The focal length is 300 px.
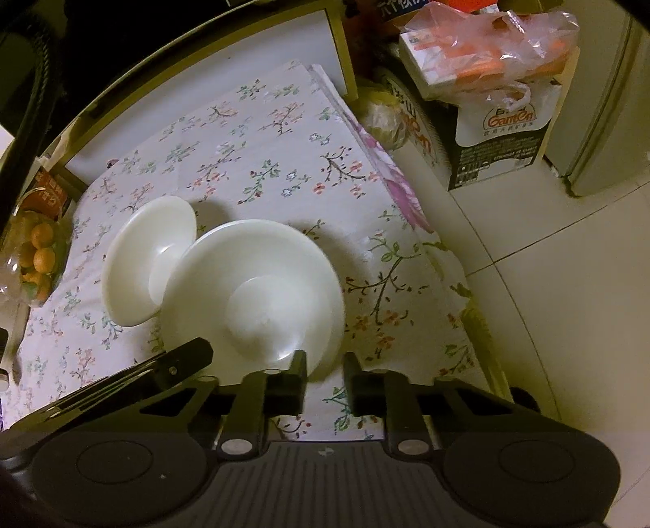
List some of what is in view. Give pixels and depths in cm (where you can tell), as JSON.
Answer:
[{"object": "resting bowl", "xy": [252, 288], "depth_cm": 18.6}, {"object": "held bowl", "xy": [138, 260], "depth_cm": 24.7}, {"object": "clear bag", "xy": [37, 256]}, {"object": "white cabinet", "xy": [609, 102]}]

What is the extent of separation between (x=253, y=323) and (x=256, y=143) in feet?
0.669

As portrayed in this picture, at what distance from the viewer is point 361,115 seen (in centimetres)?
54.7

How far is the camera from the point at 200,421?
0.212 feet

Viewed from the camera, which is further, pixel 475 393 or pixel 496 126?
pixel 496 126

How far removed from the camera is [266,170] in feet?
0.884

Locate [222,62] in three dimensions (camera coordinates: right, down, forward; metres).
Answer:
(-0.144, -0.309, 0.314)

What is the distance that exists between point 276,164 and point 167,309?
17.3 centimetres

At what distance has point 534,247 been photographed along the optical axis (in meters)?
0.490

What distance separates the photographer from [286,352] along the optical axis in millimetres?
181

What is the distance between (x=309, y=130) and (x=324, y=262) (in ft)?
0.598

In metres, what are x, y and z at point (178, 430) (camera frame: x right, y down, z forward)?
(-0.034, 0.033, 0.057)

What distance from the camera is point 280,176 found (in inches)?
10.30

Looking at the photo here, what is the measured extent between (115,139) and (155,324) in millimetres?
334

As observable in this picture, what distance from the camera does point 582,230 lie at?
0.468 m

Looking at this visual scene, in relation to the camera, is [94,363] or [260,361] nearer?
[260,361]

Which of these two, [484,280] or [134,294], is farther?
[484,280]

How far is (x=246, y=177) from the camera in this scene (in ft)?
0.894
